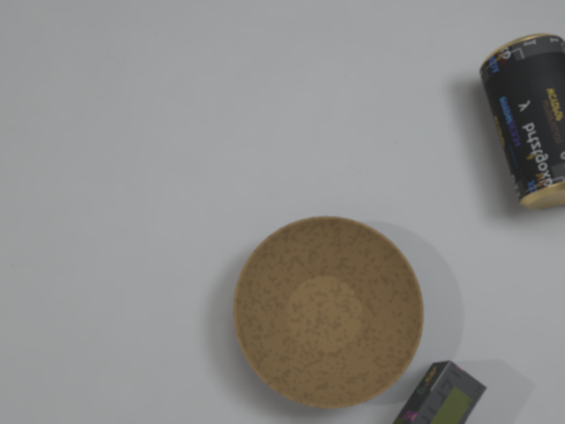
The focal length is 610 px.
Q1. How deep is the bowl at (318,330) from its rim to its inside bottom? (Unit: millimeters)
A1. 33

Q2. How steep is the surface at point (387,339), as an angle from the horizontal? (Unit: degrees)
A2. 41

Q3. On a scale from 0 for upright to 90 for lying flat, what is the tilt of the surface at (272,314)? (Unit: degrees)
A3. 51

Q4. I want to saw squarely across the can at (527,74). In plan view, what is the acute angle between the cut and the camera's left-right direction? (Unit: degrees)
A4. 14

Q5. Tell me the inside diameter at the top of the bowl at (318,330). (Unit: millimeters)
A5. 130

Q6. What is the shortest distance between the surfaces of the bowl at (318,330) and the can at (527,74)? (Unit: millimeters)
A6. 102

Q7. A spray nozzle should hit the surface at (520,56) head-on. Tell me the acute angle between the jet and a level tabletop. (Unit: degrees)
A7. 61

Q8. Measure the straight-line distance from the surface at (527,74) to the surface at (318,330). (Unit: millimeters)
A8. 246

